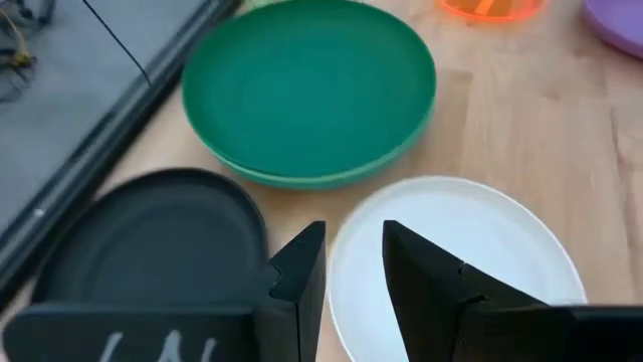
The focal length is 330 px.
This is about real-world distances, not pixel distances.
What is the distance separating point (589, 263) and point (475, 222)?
0.299 ft

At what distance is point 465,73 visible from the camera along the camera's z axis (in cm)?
38.3

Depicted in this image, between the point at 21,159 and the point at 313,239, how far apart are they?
2.039 metres

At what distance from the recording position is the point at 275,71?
38.0cm

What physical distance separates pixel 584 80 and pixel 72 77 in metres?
2.299

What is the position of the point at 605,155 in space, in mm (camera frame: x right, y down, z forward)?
(273, -28, 312)

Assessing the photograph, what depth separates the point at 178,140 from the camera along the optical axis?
367 mm

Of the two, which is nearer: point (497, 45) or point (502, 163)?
point (502, 163)

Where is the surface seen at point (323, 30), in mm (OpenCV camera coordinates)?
(-1, -186, 394)

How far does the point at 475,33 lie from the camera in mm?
420

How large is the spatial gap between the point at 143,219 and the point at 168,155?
0.259ft

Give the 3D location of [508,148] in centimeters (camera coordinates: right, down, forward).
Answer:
(18.6, -3.6, 32.5)

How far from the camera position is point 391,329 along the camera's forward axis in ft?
0.819

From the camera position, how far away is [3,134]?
1.628 metres

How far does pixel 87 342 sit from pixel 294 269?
0.040m

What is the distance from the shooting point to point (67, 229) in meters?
0.295

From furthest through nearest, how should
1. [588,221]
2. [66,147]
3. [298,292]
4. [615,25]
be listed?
[66,147] > [615,25] > [588,221] > [298,292]

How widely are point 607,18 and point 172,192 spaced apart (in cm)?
56.0

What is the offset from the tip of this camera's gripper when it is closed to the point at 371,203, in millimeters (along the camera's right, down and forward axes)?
(33, -1, 187)

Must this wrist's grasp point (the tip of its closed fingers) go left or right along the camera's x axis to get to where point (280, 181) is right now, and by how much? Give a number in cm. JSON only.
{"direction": "left", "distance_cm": 4.7}

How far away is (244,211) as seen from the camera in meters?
0.302

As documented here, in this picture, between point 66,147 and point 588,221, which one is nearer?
point 588,221

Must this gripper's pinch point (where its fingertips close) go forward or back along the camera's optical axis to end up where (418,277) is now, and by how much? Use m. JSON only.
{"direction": "back", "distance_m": 0.035}

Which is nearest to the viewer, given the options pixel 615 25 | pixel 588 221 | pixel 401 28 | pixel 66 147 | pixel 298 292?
pixel 298 292

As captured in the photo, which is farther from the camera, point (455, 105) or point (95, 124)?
point (95, 124)

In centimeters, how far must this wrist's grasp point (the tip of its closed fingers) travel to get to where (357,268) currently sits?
17.5

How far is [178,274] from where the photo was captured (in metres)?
0.285
